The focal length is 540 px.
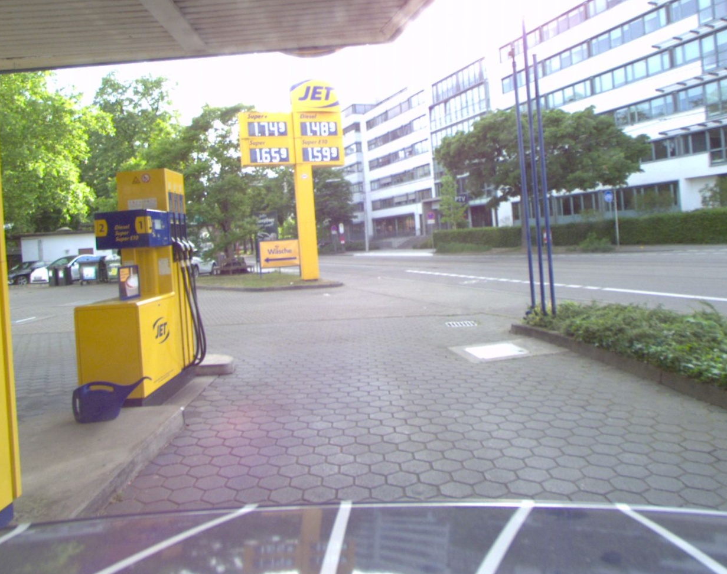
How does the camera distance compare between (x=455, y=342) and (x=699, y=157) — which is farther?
(x=699, y=157)

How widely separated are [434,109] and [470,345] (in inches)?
2334

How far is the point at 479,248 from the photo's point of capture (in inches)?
1565

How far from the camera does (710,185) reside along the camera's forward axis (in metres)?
36.4

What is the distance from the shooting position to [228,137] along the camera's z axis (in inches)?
1084

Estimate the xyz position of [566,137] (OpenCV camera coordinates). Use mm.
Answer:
(11314, -8386, 29743)

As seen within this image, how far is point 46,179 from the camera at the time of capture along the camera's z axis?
111ft

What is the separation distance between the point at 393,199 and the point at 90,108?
46.1 m

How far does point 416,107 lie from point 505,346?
6432cm

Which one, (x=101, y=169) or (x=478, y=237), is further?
(x=101, y=169)

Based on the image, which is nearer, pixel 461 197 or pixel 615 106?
pixel 615 106

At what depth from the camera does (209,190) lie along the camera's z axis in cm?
2432

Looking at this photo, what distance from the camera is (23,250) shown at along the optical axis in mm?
34565

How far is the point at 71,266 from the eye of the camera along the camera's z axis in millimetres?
26932

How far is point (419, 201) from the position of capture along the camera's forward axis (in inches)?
2747

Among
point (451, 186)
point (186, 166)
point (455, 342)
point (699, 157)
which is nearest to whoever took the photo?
point (455, 342)

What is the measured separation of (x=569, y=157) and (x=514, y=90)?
25473mm

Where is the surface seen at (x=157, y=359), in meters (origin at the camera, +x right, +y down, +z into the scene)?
(-1.95, 0.67, 5.10)

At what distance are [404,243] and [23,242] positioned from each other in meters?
39.2

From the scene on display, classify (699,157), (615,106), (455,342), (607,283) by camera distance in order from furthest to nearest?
1. (615,106)
2. (699,157)
3. (607,283)
4. (455,342)

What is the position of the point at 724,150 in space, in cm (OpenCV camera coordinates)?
(2311, -883, 3439)

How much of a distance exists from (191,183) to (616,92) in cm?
3407

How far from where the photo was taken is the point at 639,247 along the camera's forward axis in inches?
1197
